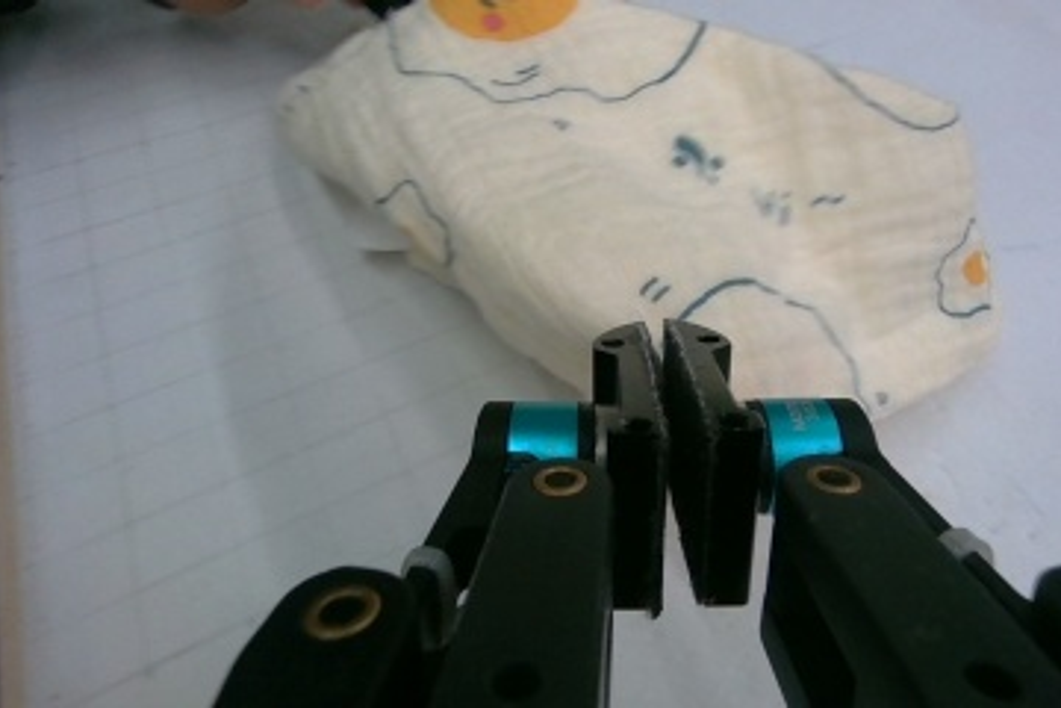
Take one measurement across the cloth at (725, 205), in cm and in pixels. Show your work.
Real size ≈ 22.5 cm
Endpoints: (319, 169), (976, 228)
Size in pixels = sqrt((976 - 319)^2 + (228 - 169)^2) = 660 px
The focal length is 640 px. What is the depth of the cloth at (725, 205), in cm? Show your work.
Distance = focal length * real size / size in pixels = 640 * 22.5 / 660 = 21.8 cm
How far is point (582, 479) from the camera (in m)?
0.070
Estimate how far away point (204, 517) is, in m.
0.172
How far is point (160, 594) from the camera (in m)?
0.161
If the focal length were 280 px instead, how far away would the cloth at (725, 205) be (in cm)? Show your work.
Distance = focal length * real size / size in pixels = 280 * 22.5 / 660 = 9.5 cm
